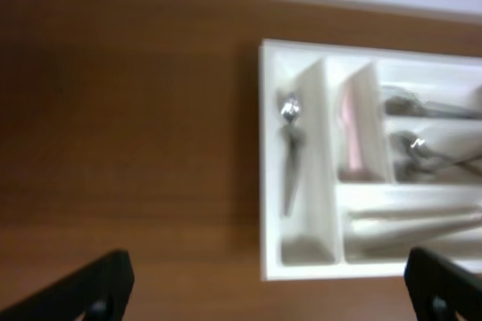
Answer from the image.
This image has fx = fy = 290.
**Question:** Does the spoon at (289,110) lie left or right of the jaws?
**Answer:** Looks like right.

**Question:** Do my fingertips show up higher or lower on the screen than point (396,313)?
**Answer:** The fingertips are higher in the image.

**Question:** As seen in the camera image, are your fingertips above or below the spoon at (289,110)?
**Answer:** The fingertips appear below the spoon at (289,110) in the camera image.

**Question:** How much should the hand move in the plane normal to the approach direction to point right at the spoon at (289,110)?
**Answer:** It's 2.8 centimetres to the right and 5.5 centimetres down.

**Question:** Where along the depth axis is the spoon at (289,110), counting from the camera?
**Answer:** The spoon at (289,110) sits about 45.1 centimetres away.

